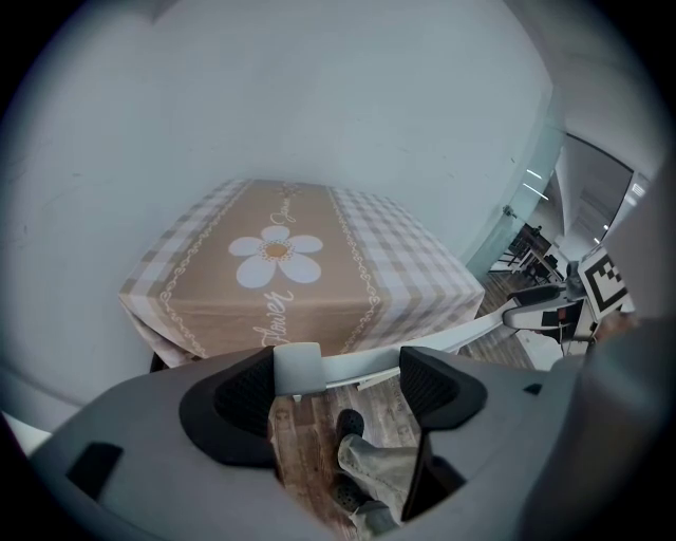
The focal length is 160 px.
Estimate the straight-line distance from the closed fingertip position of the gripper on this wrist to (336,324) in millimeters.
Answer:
158

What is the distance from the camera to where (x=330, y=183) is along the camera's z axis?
70.6 centimetres

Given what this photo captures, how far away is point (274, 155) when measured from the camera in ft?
1.85

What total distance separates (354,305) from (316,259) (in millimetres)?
108

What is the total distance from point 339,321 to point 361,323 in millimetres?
48

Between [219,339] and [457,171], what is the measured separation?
1338 millimetres

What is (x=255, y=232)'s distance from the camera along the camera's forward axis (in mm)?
301

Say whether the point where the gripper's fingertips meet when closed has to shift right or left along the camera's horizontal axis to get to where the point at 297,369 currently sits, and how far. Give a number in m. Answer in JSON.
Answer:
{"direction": "left", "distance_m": 0.035}

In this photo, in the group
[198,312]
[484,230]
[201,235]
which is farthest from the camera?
[484,230]

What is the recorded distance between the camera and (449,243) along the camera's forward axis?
48.94 inches

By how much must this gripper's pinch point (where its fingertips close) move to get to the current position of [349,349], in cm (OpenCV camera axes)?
(1.3, 13.7, 25.6)

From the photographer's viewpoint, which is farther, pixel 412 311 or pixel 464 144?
pixel 464 144

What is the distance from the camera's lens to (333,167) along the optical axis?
65.8 cm

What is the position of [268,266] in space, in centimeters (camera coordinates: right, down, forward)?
(-11.5, -0.7, 24.4)

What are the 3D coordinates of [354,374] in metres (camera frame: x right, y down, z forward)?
(0.009, 0.069, 0.095)

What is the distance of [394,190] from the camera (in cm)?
80.6

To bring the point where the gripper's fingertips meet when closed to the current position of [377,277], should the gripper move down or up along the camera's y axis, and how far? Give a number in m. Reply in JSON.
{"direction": "up", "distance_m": 0.042}

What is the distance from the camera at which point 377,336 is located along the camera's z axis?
0.35 metres

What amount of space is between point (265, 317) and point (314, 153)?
2.276 feet

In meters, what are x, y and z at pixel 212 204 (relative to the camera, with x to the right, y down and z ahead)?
(-0.353, -0.185, 0.356)

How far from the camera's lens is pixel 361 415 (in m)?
0.65

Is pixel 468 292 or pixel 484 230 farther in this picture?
pixel 484 230

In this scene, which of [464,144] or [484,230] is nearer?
[464,144]

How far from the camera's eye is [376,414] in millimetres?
665

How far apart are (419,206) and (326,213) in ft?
2.50

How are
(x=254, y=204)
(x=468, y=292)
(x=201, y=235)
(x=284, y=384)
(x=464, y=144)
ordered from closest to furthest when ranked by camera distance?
1. (x=284, y=384)
2. (x=201, y=235)
3. (x=468, y=292)
4. (x=254, y=204)
5. (x=464, y=144)

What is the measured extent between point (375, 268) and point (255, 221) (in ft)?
0.94
